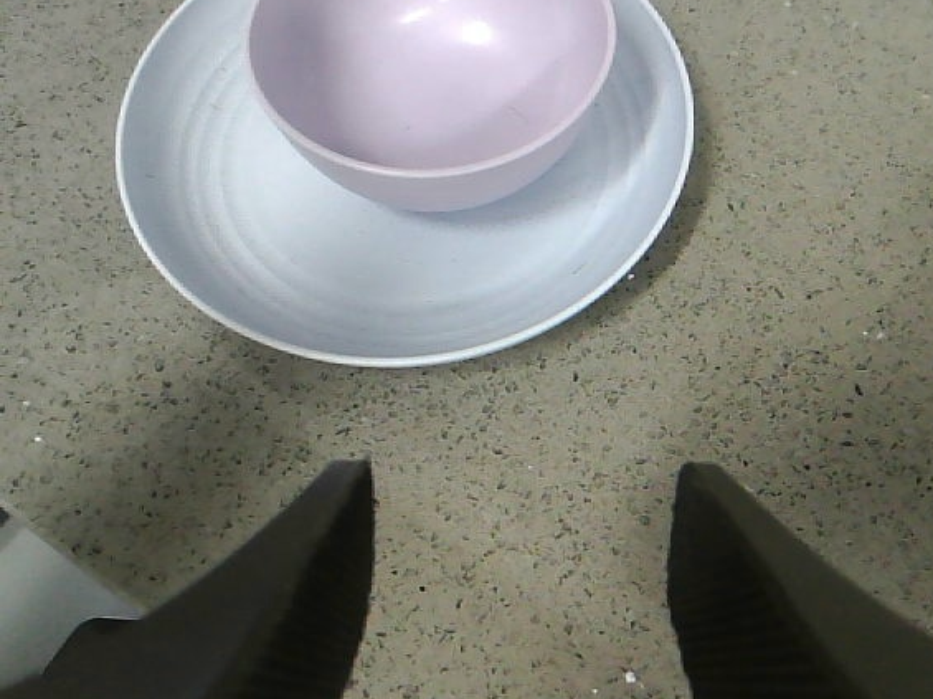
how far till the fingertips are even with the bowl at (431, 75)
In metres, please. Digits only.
0.259
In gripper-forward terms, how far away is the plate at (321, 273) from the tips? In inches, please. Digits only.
7.5
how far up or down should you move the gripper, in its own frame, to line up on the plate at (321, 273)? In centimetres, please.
2.3 down
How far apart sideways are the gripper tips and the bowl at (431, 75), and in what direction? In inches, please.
1.5 to the left
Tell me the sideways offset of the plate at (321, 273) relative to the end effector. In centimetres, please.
7.4 to the left
